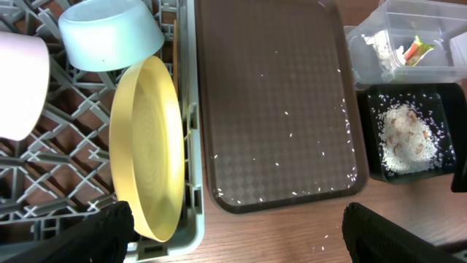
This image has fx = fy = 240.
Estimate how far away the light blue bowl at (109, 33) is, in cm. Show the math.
Actual size ≈ 10.4 cm
Opposite edges: (64, 47), (153, 18)
Apparent size = √((153 − 64)² + (47 − 18)²) = 94 px
Distance from the camera = focal length × actual size ÷ apparent size = 240 × 10.4 ÷ 94 = 26.6 cm
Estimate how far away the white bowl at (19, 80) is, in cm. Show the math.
Actual size ≈ 10.6 cm
Opposite edges: (24, 35), (24, 138)
Apparent size = 138 − 35 = 103 px
Distance from the camera = focal length × actual size ÷ apparent size = 240 × 10.6 ÷ 103 = 24.7 cm
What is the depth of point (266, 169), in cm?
39.3
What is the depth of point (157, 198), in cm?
26.6
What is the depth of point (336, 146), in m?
0.438
